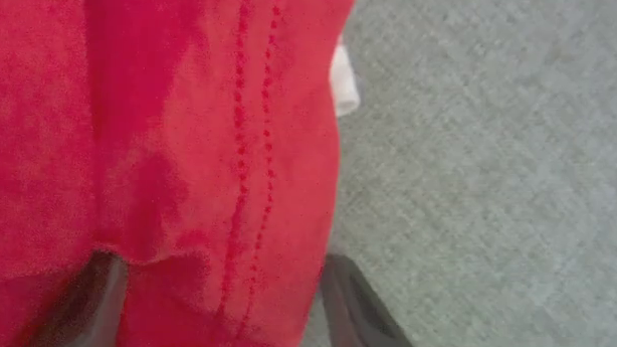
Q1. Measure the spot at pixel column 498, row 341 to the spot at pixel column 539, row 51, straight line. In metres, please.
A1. 0.064 m.

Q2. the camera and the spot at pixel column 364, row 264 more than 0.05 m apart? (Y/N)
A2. Y.

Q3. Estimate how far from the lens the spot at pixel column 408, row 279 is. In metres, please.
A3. 0.111 m.

